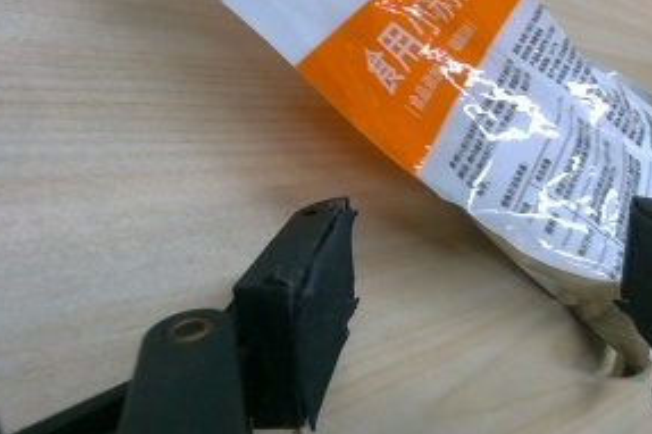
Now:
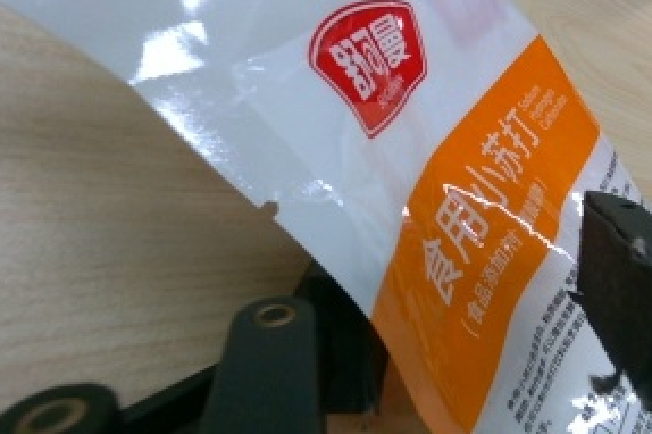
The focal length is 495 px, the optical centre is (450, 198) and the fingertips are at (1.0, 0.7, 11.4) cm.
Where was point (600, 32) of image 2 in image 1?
out of view
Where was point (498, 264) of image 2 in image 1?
[435, 74]
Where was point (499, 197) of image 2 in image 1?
[433, 29]
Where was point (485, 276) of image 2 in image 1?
[424, 81]
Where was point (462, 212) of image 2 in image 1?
[402, 38]
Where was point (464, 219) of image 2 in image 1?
[404, 43]
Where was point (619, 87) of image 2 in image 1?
out of view
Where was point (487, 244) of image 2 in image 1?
[424, 60]
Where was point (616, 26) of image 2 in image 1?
out of view
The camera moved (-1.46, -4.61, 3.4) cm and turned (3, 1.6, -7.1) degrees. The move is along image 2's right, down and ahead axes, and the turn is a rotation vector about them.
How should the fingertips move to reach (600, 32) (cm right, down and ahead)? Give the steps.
In image 1: out of view, so can't triangulate
Depth by eye ≈ 26.1 cm
Right of the camera = (x - centre x) · depth / focal length = (600 - 450) · 26.1 / 495 = 7.9 cm
Down from the camera = (y - centre y) · depth / focal length = (32 - 198) · 26.1 / 495 = -8.8 cm
Offset = (right, down, depth) - fingertips = (7.9, -8.8, 26.1) - (1.0, 0.7, 11.4) = (6.9, -9.5, 14.7) cm
Between the fingers? no
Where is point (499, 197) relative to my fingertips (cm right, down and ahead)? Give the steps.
In image 1: (433, 29)
Lens distortion: small
Without the rotation = (433, 29) rotated by (-3, -1.6, 7.1) degrees = (439, 56)
Shift in y = 56 - 197 = -141 px
Pixels from centre = 56 - 198 = -142 px
Depth = (focal length · move down - pixels from centre · move ahead) / shift = (495 · (-4.61) - (-142) · 3.4) / (-141) = (-2281.95 - (-482.8)) / (-141) = -1799.15 / (-141) = 12.8 cm
Right of the camera = (x - centre x) · depth / focal length = (499 - 450) · 12.8 / 495 = 1.3 cm
Down from the camera = (y - centre y) · depth / focal length = (197 - 198) · 12.8 / 495 = 0.0 cm
Offset = (right, down, depth) - fingertips = (1.3, 0.0, 12.8) - (1.0, 0.7, 11.4) = (0.3, -0.7, 1.4) cm
Between the fingers? no
